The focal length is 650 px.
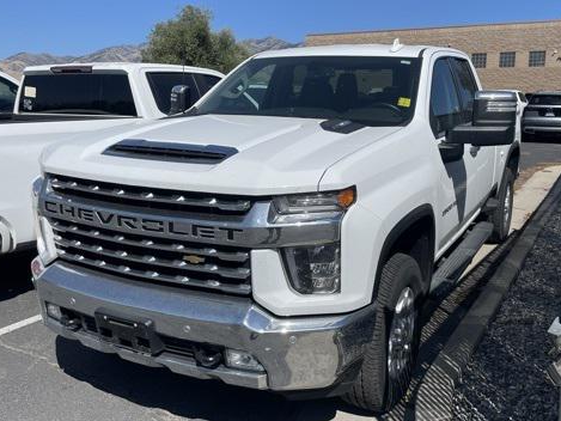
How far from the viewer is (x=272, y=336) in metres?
2.85

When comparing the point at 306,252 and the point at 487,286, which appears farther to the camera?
the point at 487,286

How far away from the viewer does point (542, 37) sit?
2009 inches

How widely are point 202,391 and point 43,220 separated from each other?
1.37 metres

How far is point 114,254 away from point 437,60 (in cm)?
278

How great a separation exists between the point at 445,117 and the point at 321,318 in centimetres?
221

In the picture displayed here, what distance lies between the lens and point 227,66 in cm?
3702

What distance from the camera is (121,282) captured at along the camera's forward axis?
10.8 ft

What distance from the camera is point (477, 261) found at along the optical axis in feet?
21.5

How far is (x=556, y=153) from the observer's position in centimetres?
1755

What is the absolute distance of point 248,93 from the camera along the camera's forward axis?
4.79 metres

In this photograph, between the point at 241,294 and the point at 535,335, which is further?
the point at 535,335

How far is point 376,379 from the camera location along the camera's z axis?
3.26 metres

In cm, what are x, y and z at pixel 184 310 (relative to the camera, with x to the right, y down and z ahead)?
(-44, 46, 299)

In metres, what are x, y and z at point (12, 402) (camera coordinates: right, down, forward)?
(-1.55, 1.11, 3.79)

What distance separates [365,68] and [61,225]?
7.50 ft

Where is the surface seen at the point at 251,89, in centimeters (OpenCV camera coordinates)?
(-21, -90, 482)

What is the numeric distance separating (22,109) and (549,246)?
610cm

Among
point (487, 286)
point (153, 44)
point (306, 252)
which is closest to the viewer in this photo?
point (306, 252)

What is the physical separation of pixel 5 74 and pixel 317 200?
23.9ft

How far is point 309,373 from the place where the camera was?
292cm

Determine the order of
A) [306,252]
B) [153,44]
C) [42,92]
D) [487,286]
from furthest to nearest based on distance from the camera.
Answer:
[153,44] > [42,92] > [487,286] > [306,252]
